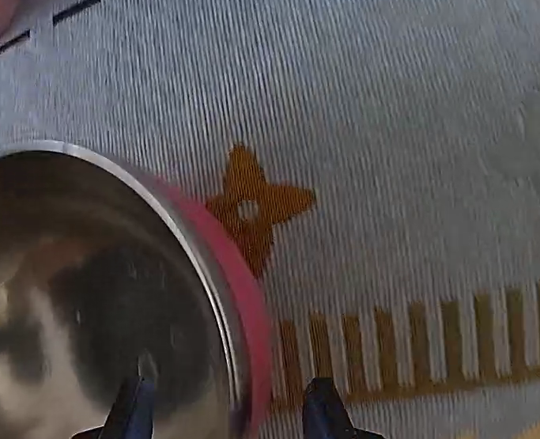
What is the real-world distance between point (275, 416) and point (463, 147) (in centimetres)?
10.4

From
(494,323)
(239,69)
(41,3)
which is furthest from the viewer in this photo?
(41,3)

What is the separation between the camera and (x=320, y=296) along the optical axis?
0.149 m

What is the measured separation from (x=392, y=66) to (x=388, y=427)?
113 millimetres

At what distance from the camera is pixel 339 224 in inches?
5.86

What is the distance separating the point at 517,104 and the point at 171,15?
0.403 ft

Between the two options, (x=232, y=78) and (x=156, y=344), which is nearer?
(x=156, y=344)

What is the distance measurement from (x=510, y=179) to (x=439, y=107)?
30mm

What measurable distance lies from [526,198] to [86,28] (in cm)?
17.3

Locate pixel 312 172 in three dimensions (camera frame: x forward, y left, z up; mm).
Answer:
(151, -13, 14)

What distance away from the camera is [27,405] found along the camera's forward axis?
0.134 meters

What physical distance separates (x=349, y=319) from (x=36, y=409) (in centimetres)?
10.3

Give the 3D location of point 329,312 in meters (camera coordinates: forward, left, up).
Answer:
(0.148, -0.018, -0.028)

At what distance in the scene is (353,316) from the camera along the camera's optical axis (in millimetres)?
146

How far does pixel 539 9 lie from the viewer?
5.18 inches

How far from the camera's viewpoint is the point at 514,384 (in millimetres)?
131

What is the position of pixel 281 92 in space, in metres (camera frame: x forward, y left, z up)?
(0.155, -0.004, 0.041)

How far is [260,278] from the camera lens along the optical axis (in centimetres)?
15.5

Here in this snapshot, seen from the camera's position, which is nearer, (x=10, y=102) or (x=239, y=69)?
(x=239, y=69)

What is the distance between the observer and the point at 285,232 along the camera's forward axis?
153 mm

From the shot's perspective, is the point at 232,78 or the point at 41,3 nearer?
the point at 232,78

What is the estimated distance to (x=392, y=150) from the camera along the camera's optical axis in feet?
0.476

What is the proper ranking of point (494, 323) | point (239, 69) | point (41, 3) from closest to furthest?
point (494, 323), point (239, 69), point (41, 3)
